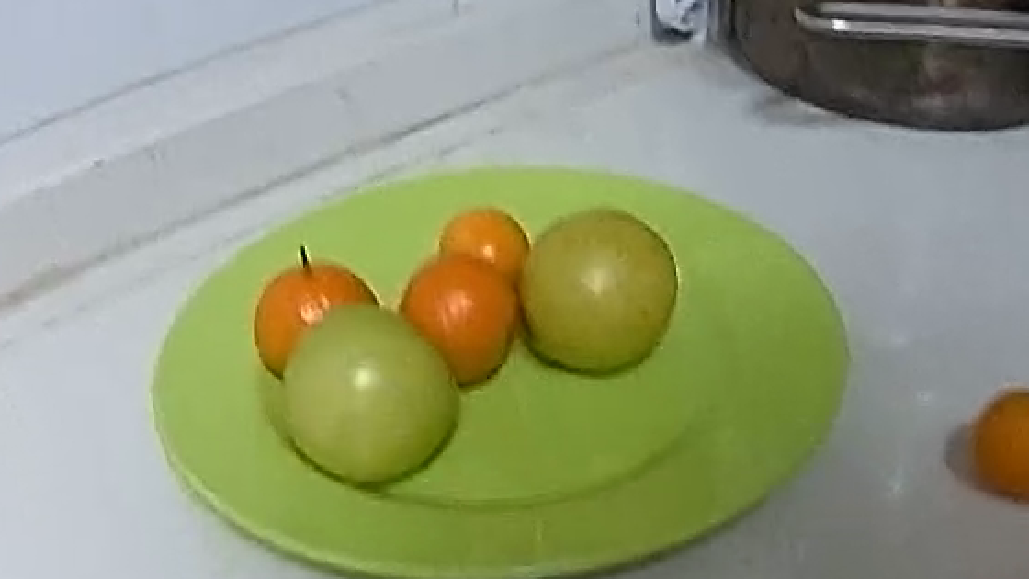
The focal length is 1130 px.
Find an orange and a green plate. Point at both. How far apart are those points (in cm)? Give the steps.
Orange: at (1026, 447), depth ~ 29.5 cm
Green plate: at (566, 473), depth ~ 32.3 cm
Gap across the image ~ 12.9 cm
Depth gap = 32.3 - 29.5 = 2.8 cm
Straight-line distance = sqrt(gap across the image**2 + depth gap**2) = sqrt(12.9**2 + 2.8**2) = 13.2 cm
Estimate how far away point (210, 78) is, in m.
0.462
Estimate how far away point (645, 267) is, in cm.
34.1
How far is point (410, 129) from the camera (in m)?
0.529
